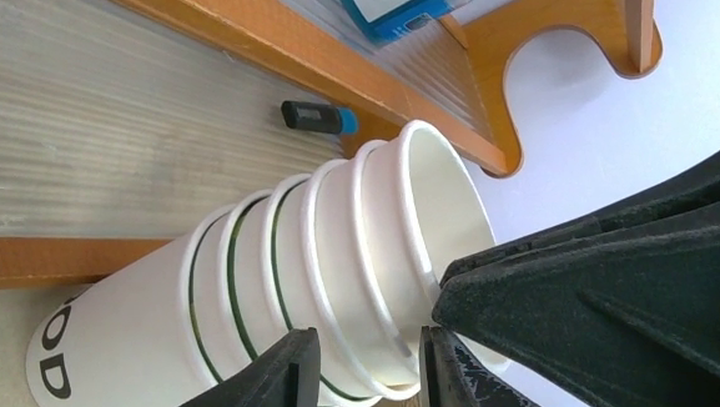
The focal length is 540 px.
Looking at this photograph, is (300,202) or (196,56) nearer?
(300,202)

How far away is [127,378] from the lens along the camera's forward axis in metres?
0.196

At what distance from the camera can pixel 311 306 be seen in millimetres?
154

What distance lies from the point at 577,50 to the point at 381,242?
427 mm

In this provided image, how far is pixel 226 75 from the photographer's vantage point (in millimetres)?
413

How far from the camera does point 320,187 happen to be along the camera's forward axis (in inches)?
6.55

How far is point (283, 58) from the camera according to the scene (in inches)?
7.34

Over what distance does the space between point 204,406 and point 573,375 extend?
86 mm

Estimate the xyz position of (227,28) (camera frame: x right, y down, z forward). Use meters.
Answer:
(-0.038, -0.051, 0.163)

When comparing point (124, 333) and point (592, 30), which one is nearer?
point (124, 333)

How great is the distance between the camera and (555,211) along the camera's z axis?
550 millimetres

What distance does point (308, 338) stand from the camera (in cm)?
12.9

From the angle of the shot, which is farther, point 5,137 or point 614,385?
point 5,137

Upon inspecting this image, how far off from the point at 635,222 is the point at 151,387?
16.8cm

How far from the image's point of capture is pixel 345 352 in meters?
0.153

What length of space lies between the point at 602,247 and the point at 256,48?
12.1 cm

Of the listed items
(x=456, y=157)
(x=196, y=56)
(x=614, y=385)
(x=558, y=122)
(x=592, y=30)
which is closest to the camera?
(x=614, y=385)

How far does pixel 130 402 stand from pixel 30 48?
19.1 cm

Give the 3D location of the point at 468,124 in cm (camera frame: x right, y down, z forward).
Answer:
(8.7, -6.3, 43.0)

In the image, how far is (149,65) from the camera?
0.352 metres

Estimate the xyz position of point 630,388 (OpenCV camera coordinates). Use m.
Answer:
(0.066, 0.045, 0.122)

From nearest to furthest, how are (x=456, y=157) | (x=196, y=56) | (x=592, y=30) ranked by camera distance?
1. (x=456, y=157)
2. (x=196, y=56)
3. (x=592, y=30)
